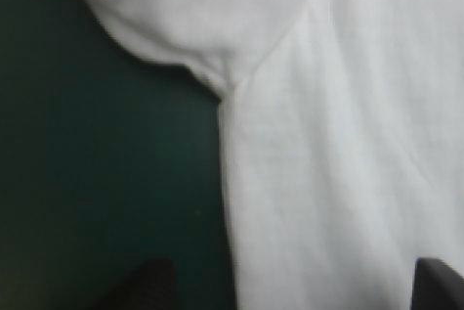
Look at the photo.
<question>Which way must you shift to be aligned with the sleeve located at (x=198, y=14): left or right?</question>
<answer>Left.</answer>
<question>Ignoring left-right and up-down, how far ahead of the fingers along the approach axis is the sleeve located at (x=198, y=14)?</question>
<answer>~3.1 centimeters.</answer>
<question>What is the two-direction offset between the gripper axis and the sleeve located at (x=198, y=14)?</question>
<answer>2.5 centimeters to the left, then 6.4 centimeters up.</answer>
